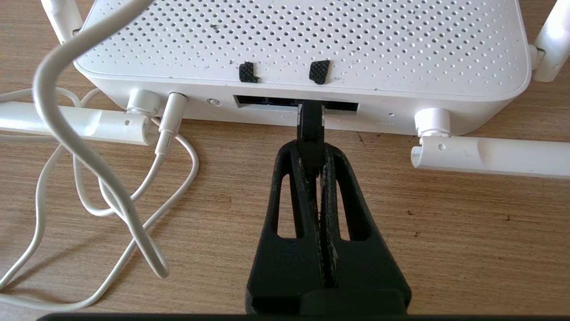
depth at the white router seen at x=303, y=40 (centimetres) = 12.6
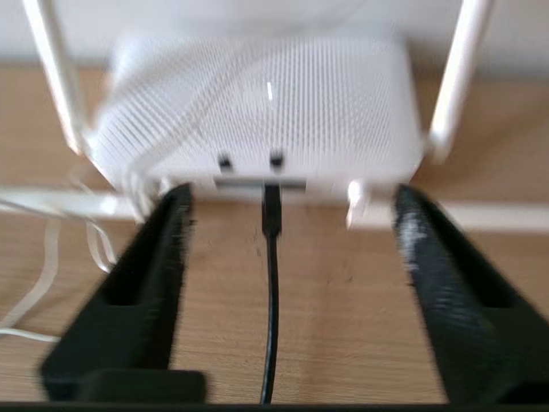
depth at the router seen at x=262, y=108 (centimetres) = 22.3
